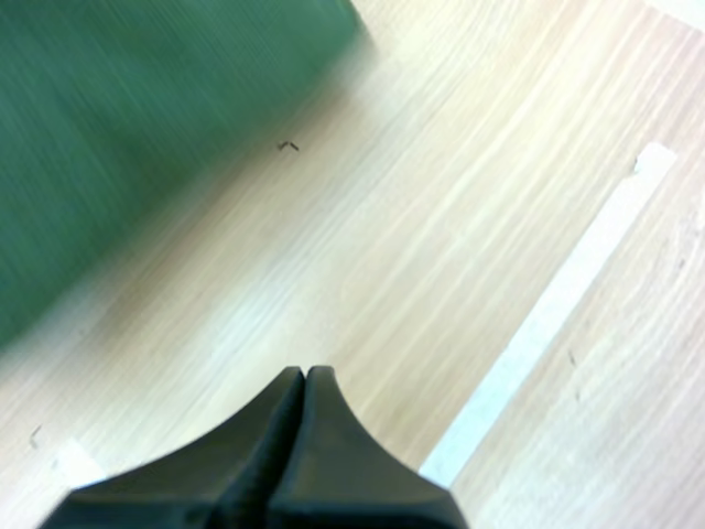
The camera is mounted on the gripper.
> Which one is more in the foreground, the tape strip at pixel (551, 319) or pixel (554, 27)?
The tape strip at pixel (551, 319) sits closer.
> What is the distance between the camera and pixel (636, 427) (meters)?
Depth: 0.154 m.
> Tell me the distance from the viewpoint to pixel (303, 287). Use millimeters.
Close to 174 mm.
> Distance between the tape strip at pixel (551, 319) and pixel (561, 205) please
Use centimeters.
About 4.6 cm apart.
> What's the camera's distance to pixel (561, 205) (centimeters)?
Estimated at 17.2 cm.
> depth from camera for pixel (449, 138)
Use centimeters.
Depth: 18.2 cm.
